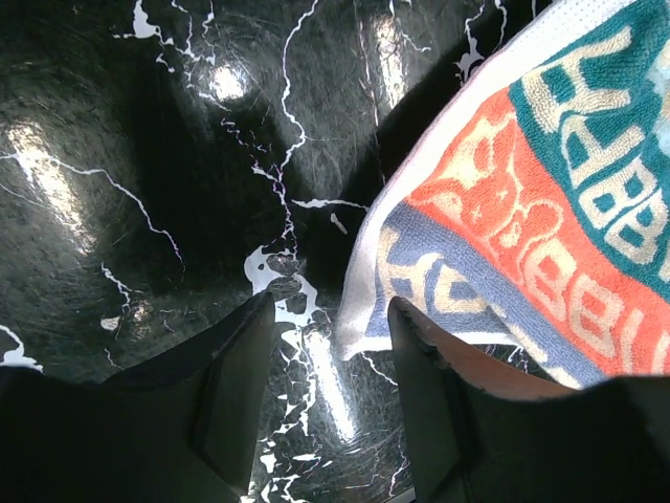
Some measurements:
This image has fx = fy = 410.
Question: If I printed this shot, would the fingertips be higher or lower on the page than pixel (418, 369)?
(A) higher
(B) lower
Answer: (A) higher

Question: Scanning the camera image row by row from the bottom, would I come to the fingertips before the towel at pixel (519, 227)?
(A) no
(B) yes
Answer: (B) yes

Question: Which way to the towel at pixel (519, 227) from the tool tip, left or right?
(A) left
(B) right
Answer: (B) right

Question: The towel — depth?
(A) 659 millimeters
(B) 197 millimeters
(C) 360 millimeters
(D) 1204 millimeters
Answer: (B) 197 millimeters

